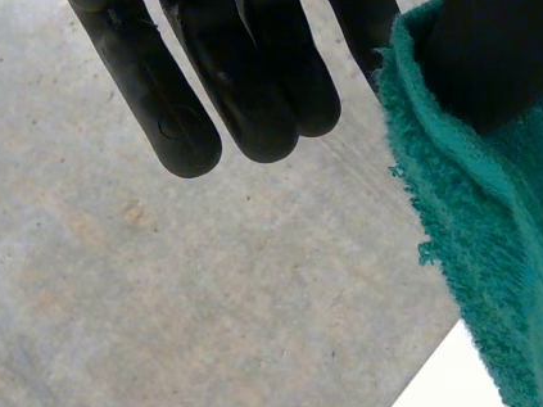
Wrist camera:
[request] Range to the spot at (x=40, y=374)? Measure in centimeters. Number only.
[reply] 64.0
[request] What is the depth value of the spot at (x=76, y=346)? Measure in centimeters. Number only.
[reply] 64.5
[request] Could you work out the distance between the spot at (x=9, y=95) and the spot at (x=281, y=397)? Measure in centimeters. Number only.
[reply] 51.6
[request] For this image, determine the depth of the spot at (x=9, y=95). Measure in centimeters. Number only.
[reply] 66.8
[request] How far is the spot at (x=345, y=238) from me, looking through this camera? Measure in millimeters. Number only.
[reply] 673
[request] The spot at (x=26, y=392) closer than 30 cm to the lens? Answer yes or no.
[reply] no
